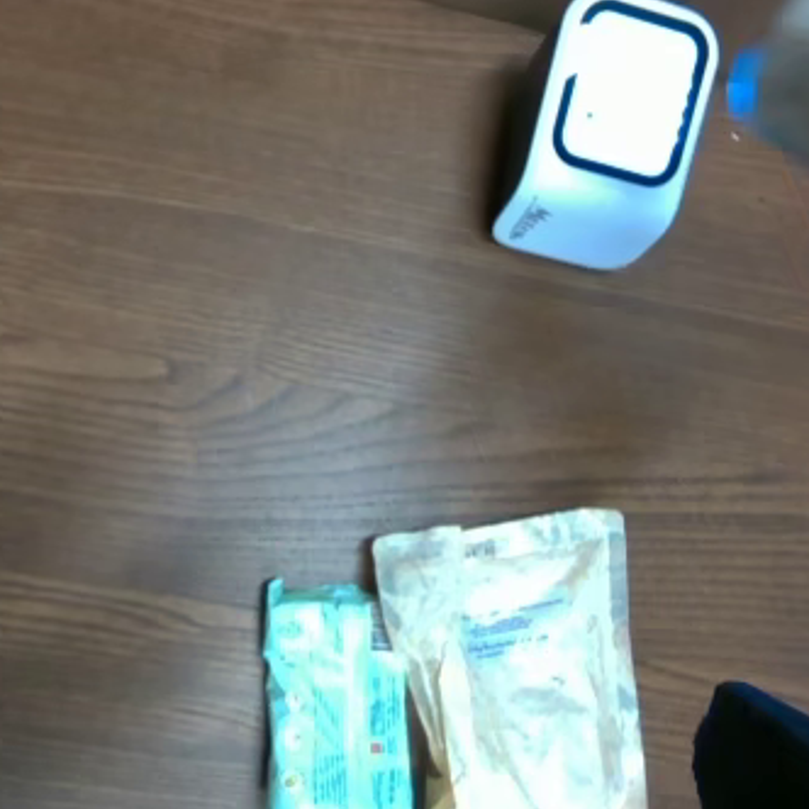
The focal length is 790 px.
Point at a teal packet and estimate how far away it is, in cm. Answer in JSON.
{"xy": [332, 666], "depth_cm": 40.0}
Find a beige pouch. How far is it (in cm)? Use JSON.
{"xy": [500, 593], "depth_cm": 42.2}
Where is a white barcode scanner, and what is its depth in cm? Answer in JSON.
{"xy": [620, 76], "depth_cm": 41.4}
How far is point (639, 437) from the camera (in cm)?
47.1
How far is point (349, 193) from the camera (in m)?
0.463
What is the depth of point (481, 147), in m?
0.482
